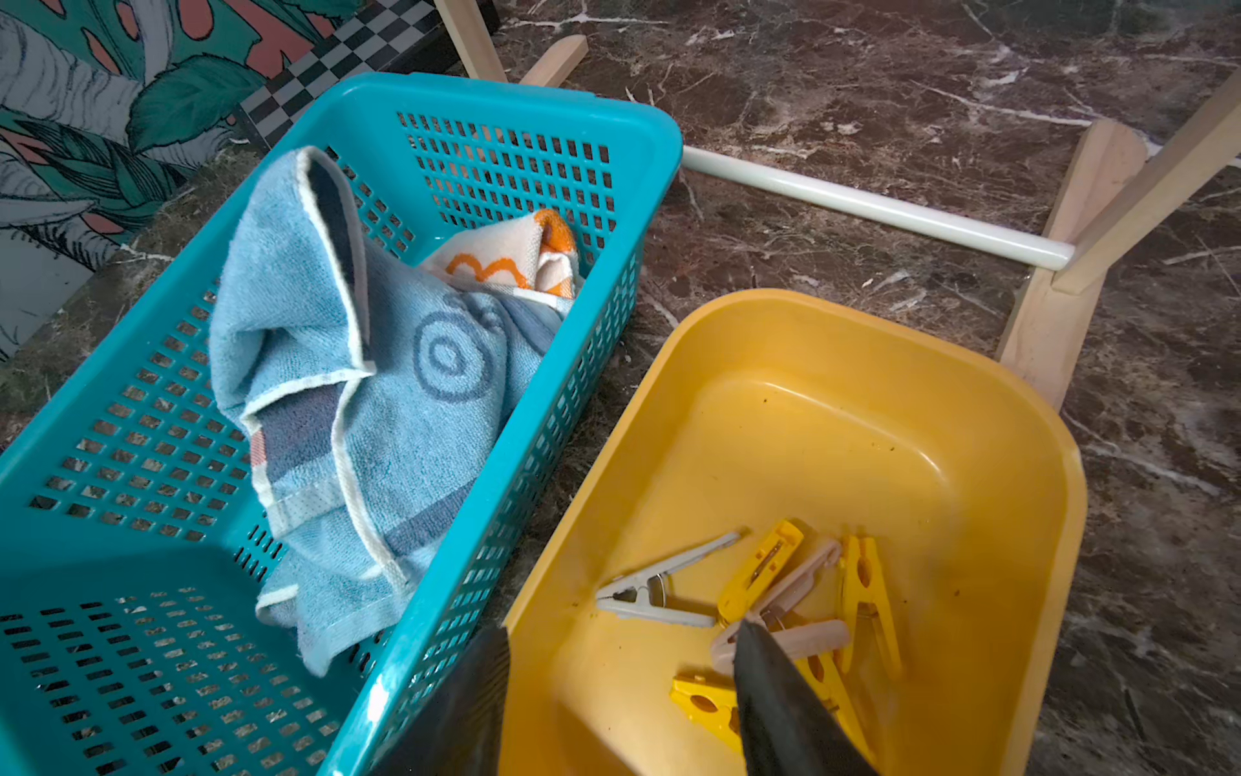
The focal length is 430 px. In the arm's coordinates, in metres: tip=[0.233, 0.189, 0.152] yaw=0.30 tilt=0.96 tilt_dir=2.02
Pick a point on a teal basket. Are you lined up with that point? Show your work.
Teal basket: pixel (512, 101)
Spot straight below the gripper: (674, 644)
Error right in the image: about -0.063 m
Error up in the image: about 0.239 m
Image right, in the arm's axes = (cos(yaw), sin(yaw)) = (cos(0.30), sin(0.30)) = (0.955, 0.296)
Image up, in the arm's axes = (-sin(yaw), cos(yaw)) = (-0.296, 0.955)
Move = error right * image right + error up * image up = -0.063 * (0.955, 0.296) + 0.239 * (-0.296, 0.955) = (-0.131, 0.210) m
Target = tip + move = (0.233, 0.189) + (-0.131, 0.210) = (0.102, 0.399) m
Length of the move = sqrt((-0.131)^2 + 0.210^2) = 0.248 m
Lined up (within 0.02 m)? 0.248 >= 0.02, so no
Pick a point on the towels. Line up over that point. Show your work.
Towels: pixel (402, 402)
Spot straight below the gripper: (674, 644)
Error right in the image: about -0.113 m
Error up in the image: about 0.091 m
Image right, in the arm's axes = (cos(yaw), sin(yaw)) = (cos(0.30), sin(0.30)) = (0.955, 0.296)
Image up, in the arm's axes = (-sin(yaw), cos(yaw)) = (-0.296, 0.955)
Move = error right * image right + error up * image up = -0.113 * (0.955, 0.296) + 0.091 * (-0.296, 0.955) = (-0.135, 0.053) m
Target = tip + move = (0.233, 0.189) + (-0.135, 0.053) = (0.098, 0.242) m
Length of the move = sqrt((-0.135)^2 + 0.053^2) = 0.145 m
Lined up before moving (within 0.02 m)? 0.145 >= 0.02, so no
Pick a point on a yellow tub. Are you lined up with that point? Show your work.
Yellow tub: pixel (838, 415)
Spot straight below the gripper: (674, 644)
Error right in the image: about 0.094 m
Error up in the image: about 0.102 m
Image right, in the arm's axes = (cos(yaw), sin(yaw)) = (cos(0.30), sin(0.30)) = (0.955, 0.296)
Image up, in the arm's axes = (-sin(yaw), cos(yaw)) = (-0.296, 0.955)
Move = error right * image right + error up * image up = 0.094 * (0.955, 0.296) + 0.102 * (-0.296, 0.955) = (0.060, 0.125) m
Target = tip + move = (0.233, 0.189) + (0.060, 0.125) = (0.293, 0.314) m
Length of the move = sqrt(0.060^2 + 0.125^2) = 0.139 m
Lined up (within 0.02 m)? 0.139 >= 0.02, so no
